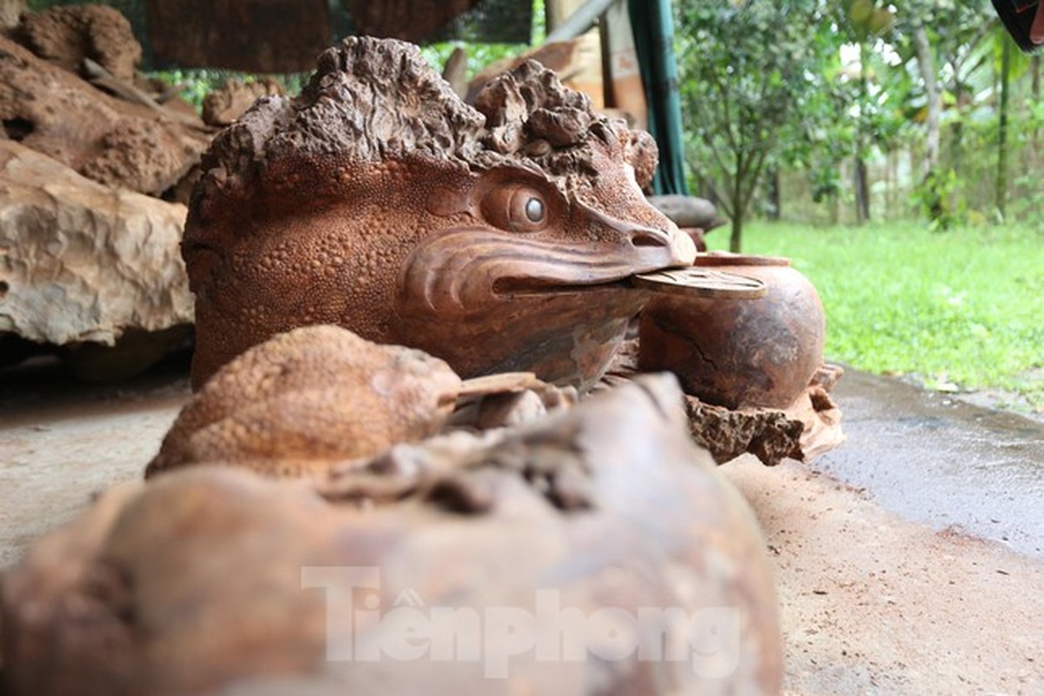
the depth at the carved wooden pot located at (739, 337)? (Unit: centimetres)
213.3 centimetres
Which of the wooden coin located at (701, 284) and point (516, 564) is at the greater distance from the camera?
the wooden coin located at (701, 284)
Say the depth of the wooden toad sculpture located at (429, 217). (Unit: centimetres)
181.4 centimetres
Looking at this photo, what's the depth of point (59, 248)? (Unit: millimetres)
3084 millimetres
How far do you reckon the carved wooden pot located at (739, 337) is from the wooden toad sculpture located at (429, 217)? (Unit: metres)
0.564 metres
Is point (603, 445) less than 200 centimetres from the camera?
yes
